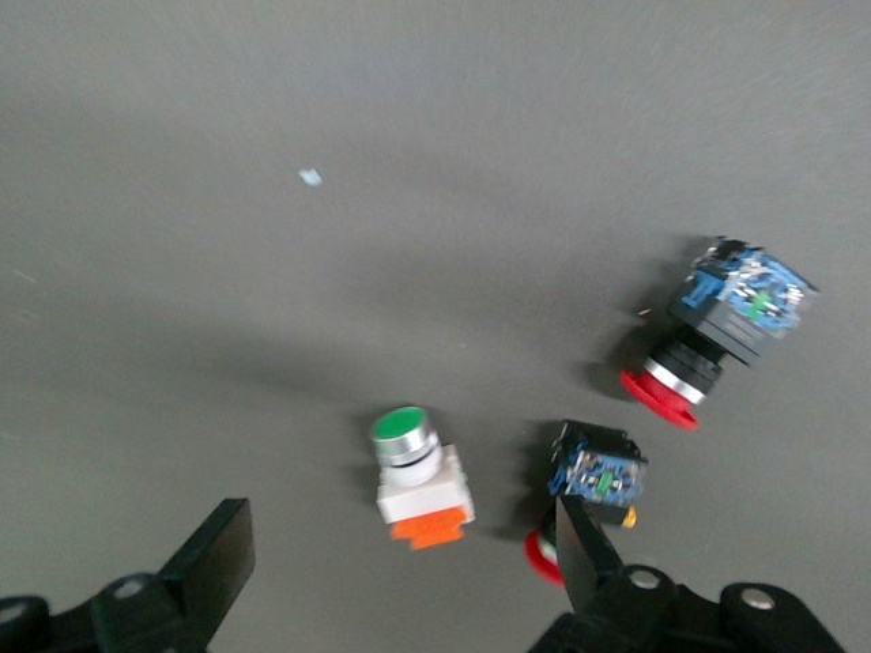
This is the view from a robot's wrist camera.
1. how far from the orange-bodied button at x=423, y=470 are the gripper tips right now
Around 72 mm
